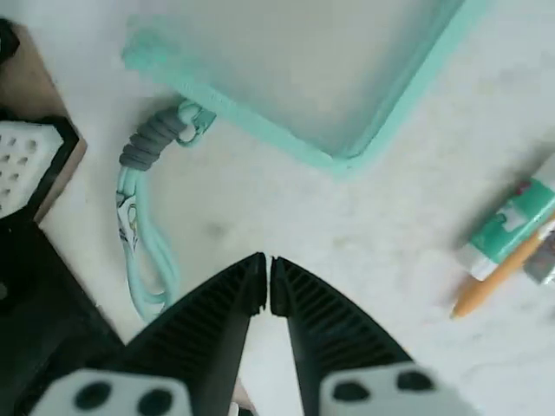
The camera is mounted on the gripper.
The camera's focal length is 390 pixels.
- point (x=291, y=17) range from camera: 188 mm
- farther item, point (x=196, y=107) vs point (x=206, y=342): Point (x=196, y=107)
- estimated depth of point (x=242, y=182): 213 mm
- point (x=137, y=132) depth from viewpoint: 202 mm
